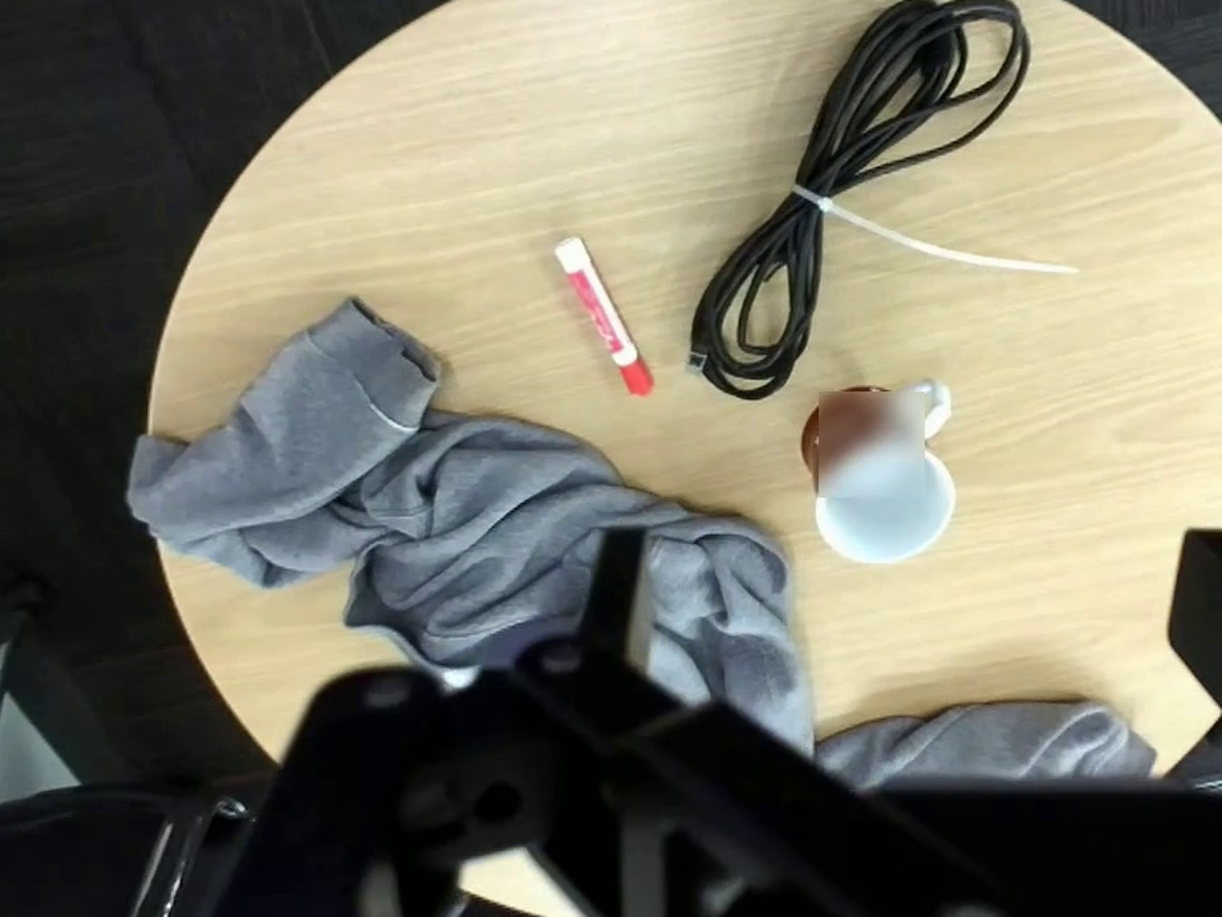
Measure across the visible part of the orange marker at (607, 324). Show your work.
Actual size ≈ 12.5 cm
Edge pixels: (564, 239), (645, 396)
Size in the image = √((645 - 564)² + (396 - 239)²) = 177 px
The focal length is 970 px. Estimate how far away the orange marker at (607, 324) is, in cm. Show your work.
Depth = focal length × actual size / size in the image = 970 × 12.5 / 177 = 68.5 cm
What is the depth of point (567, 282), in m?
0.659
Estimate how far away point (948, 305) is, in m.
0.686
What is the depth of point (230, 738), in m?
1.759
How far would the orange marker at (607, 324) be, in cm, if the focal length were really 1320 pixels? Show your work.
Depth = focal length × actual size / size in the image = 1320 × 12.5 / 177 = 93.2 cm
